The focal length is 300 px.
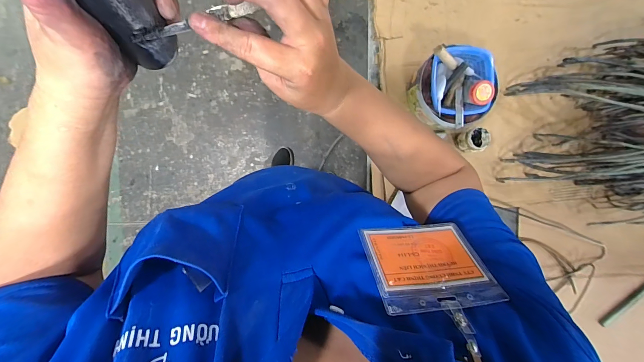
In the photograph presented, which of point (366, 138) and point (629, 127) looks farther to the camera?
point (629, 127)

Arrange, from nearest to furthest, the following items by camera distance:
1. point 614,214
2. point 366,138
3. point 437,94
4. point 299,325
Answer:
point 299,325, point 366,138, point 437,94, point 614,214

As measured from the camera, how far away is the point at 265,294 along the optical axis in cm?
23.2

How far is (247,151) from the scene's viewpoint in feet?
4.691

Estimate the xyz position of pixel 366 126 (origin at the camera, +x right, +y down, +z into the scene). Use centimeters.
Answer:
(4.7, -5.7, 31.7)

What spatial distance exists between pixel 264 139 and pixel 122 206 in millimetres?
762

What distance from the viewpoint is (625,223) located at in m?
0.789

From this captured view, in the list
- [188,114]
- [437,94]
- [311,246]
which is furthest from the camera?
[188,114]

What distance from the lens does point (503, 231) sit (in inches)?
12.29

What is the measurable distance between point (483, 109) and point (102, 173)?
742mm

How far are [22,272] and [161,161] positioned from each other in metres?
1.288

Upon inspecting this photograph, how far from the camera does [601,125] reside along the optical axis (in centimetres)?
74.4

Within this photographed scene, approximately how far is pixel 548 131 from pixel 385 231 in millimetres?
765

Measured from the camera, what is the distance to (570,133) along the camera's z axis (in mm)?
781

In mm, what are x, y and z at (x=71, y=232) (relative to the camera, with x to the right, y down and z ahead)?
(-225, 46, 271)

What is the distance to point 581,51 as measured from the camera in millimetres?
793

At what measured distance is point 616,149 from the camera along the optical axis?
72.1 cm

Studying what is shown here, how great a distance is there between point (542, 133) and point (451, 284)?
741 millimetres

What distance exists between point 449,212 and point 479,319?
126mm

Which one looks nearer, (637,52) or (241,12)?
(241,12)

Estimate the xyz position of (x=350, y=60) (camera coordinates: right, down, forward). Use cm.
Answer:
(13.5, -57.3, 143.1)

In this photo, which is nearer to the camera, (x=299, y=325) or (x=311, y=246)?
(x=299, y=325)

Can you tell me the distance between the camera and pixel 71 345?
0.641ft
